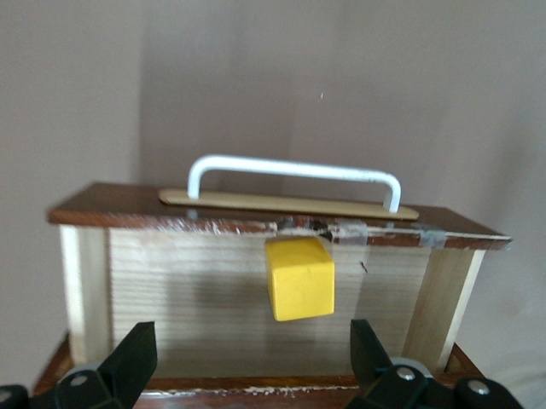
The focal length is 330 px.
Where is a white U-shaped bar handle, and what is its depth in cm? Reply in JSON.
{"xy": [213, 162], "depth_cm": 23.4}
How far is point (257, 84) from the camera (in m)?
0.355
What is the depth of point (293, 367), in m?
0.339
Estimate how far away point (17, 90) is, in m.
0.321
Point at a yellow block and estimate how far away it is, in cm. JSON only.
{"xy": [300, 264], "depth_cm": 24.6}
